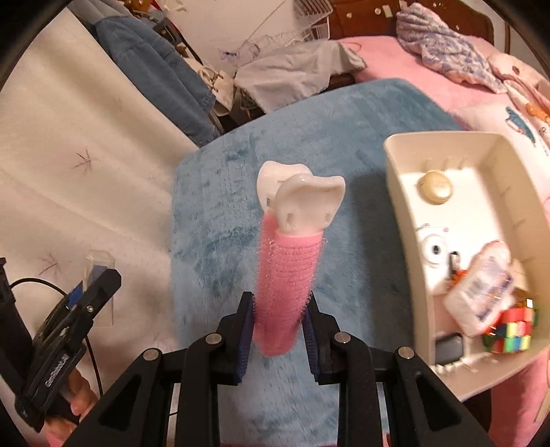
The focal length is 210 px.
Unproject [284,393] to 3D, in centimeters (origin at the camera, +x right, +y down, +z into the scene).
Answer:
(0.8, 20.5, 23.7)

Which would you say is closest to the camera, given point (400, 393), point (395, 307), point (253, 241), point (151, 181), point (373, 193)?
point (400, 393)

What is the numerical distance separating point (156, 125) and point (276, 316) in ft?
1.816

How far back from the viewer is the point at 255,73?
0.701m

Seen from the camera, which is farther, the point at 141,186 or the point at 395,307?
the point at 141,186

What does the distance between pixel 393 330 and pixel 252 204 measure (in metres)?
0.295

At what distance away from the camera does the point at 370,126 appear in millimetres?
336

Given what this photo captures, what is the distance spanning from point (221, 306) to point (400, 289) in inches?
10.39

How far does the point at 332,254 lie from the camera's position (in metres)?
0.286

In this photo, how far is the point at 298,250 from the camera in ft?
0.270

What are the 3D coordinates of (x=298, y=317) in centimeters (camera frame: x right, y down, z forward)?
(1.0, 3.7, 10.0)

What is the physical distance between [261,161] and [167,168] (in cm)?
30.1

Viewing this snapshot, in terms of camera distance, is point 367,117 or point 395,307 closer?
point 395,307

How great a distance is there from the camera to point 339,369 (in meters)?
0.063

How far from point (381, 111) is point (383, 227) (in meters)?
0.266

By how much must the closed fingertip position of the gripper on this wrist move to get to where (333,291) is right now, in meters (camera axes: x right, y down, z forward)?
(0.071, 0.028, 0.139)

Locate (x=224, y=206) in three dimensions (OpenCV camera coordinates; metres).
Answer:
(-0.101, -0.068, 0.388)

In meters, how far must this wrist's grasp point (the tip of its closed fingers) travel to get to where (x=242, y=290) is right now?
0.197

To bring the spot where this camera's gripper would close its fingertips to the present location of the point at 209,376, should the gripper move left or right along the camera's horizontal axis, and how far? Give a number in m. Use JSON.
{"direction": "left", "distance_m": 0.024}

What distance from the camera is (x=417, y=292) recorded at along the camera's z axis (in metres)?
0.201

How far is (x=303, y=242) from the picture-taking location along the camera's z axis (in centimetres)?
8.1

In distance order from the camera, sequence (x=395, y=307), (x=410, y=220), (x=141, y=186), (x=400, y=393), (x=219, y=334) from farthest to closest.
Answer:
1. (x=141, y=186)
2. (x=395, y=307)
3. (x=410, y=220)
4. (x=219, y=334)
5. (x=400, y=393)

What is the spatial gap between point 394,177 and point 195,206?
0.374m

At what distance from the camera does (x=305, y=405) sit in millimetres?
221

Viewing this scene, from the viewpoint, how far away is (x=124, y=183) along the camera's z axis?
0.335m

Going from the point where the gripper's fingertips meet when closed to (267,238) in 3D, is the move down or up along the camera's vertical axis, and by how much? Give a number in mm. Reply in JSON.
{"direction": "up", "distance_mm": 38}

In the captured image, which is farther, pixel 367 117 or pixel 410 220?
pixel 367 117
